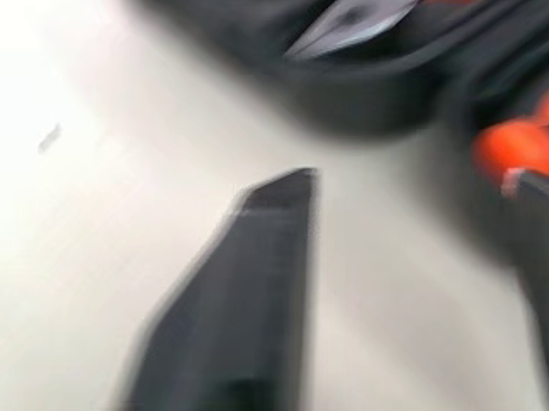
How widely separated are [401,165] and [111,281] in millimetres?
77

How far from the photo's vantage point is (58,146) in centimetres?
19.5

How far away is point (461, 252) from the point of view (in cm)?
15.5

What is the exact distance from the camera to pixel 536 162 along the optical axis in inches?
5.80

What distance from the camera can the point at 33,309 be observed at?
16.0cm

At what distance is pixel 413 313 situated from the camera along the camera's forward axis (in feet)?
0.475

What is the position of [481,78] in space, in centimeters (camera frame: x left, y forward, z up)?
(-5.3, 16.5, 3.2)

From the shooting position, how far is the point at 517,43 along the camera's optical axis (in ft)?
0.556

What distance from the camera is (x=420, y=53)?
0.561 feet

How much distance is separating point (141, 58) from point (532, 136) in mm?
127

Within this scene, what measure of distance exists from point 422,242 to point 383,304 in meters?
0.020

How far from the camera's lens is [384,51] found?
0.184 metres

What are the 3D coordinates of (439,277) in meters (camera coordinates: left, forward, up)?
(-0.038, 0.150, -0.017)

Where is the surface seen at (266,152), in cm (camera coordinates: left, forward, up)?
(0.2, 18.3, 1.4)

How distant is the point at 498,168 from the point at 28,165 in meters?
0.126

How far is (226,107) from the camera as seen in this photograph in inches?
7.80

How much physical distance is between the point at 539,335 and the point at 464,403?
0.137 feet
